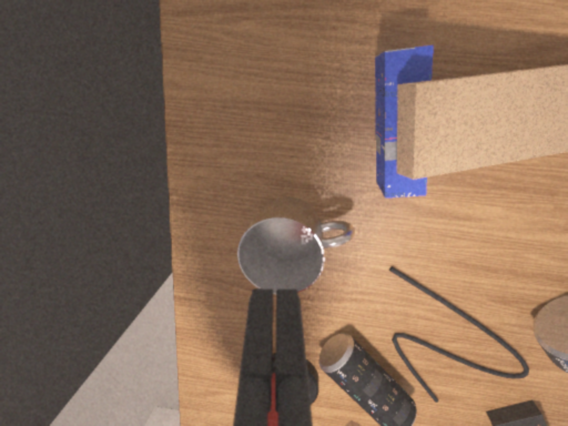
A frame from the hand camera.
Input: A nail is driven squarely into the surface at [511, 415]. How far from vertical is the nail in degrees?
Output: Around 89°.
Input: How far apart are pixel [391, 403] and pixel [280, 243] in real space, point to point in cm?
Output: Around 23 centimeters.
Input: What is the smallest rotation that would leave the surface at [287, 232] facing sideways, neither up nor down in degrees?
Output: Around 90°.
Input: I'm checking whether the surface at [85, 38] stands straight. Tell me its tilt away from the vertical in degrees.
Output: Around 0°.
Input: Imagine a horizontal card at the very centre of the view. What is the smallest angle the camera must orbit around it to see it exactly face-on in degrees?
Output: Around 22°.
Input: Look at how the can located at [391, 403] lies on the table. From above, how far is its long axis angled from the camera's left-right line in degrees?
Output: Around 48°.
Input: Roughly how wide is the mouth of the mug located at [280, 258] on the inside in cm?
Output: Around 8 centimeters.
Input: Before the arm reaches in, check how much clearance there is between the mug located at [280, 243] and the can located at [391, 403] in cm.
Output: Around 11 centimeters.
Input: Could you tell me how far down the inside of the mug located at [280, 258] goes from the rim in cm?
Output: Around 6 centimeters.
